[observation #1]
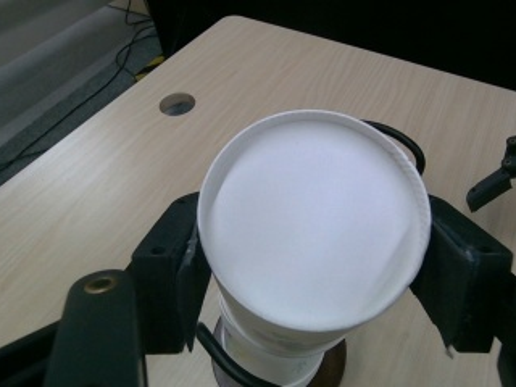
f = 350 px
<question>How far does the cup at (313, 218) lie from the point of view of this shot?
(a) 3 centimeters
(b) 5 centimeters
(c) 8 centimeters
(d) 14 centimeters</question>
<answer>c</answer>
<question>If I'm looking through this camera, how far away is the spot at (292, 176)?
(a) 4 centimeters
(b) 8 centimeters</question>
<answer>b</answer>
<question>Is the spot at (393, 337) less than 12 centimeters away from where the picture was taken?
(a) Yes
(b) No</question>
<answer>b</answer>
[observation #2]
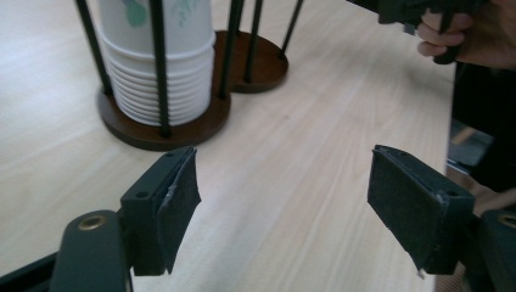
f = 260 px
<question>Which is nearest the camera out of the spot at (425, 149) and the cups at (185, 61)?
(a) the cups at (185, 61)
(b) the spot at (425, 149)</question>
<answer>a</answer>
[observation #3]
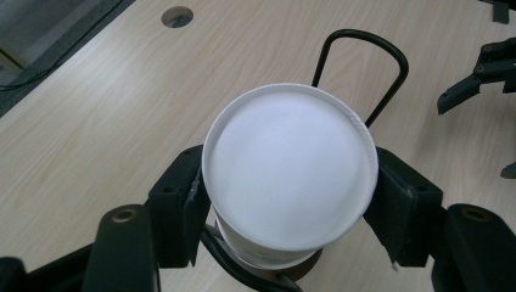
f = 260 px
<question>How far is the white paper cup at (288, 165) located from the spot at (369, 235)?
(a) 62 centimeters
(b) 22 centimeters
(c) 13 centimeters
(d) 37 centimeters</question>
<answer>b</answer>
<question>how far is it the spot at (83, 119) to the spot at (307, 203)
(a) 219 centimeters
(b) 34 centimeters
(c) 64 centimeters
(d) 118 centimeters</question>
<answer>b</answer>
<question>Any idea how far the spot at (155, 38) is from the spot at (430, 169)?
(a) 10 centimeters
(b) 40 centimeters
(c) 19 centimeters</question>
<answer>b</answer>
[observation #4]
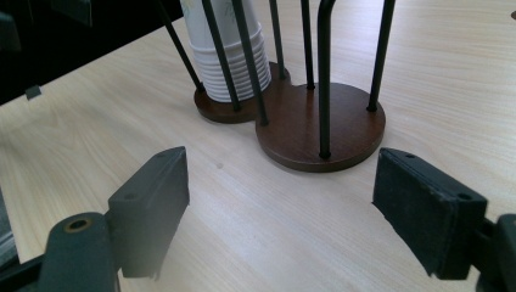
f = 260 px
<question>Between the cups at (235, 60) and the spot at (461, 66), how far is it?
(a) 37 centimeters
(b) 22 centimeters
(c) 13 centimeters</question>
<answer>b</answer>
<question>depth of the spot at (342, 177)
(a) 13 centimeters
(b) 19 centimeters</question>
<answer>b</answer>
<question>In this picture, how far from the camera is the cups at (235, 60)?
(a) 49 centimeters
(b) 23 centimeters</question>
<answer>b</answer>
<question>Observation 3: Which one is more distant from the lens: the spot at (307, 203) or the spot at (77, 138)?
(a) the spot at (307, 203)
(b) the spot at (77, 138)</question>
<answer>b</answer>
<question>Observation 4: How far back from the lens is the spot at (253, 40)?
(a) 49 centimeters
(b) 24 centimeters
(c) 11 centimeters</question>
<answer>b</answer>
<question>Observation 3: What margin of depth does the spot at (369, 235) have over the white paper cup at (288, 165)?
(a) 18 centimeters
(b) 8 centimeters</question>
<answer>a</answer>
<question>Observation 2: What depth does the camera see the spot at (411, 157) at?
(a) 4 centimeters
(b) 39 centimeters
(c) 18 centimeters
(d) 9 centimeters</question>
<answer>d</answer>
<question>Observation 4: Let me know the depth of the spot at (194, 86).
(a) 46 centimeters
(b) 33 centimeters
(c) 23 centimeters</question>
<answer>b</answer>
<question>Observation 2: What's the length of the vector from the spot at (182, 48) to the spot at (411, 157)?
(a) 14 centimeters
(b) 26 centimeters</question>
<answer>a</answer>
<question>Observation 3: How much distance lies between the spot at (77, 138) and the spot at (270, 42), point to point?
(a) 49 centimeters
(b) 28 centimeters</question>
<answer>b</answer>
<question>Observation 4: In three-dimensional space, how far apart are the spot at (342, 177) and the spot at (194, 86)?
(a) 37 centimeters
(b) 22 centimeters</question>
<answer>b</answer>
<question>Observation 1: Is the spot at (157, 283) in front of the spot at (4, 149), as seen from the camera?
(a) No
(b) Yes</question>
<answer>b</answer>
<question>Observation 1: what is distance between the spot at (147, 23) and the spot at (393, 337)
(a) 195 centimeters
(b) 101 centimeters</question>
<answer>a</answer>
